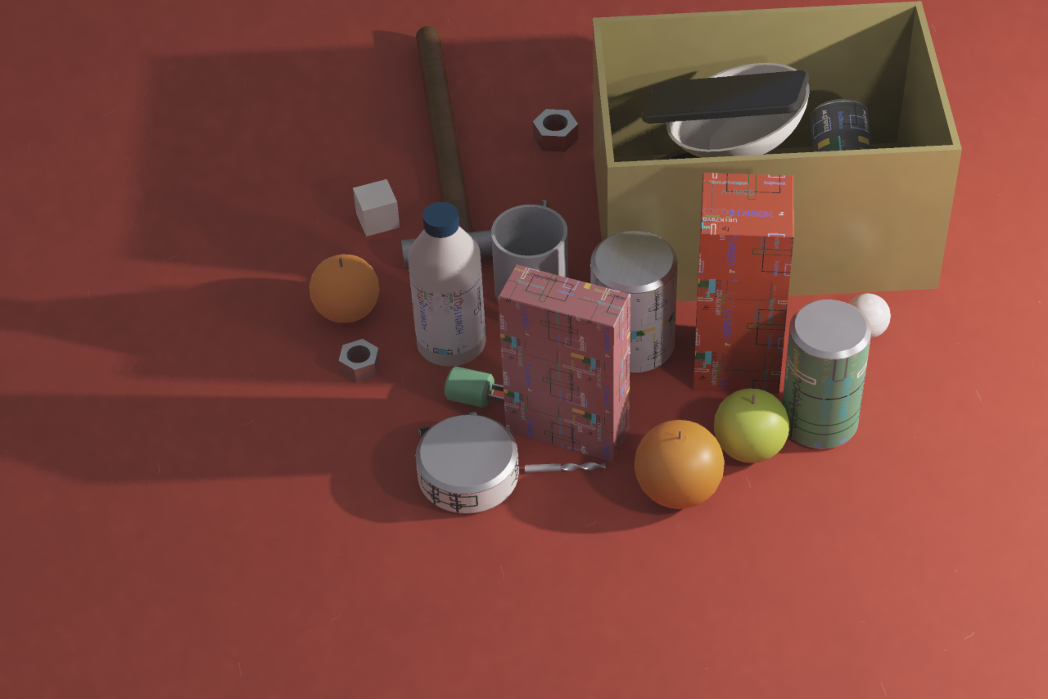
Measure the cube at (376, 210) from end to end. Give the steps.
Real span ≈ 4.7 cm
Edge pixels: (370, 183), (382, 231)
Apparent span = √((382 - 370)² + (231 - 183)²) = 49 px
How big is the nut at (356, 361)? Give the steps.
Real span ≈ 3.6 cm
Edge pixels: (339, 367), (378, 354)
Apparent span = √((378 - 339)² + (367 - 354)²) = 41 px
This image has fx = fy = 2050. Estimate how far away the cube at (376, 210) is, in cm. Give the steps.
Distance from the camera = focal length · real span / apparent span = 2050 · 4.7 / 49 = 196.6 cm
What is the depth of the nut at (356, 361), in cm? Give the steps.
Distance from the camera = focal length · real span / apparent span = 2050 · 3.6 / 41 = 180.0 cm
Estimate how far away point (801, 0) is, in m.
2.141
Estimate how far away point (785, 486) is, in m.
1.711
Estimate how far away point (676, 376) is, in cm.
179.6
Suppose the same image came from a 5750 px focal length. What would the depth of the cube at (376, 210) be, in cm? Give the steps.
Distance from the camera = focal length · real span / apparent span = 5750 · 4.7 / 49 = 551.5 cm
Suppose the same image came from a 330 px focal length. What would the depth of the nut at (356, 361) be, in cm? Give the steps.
Distance from the camera = focal length · real span / apparent span = 330 · 3.6 / 41 = 29.0 cm
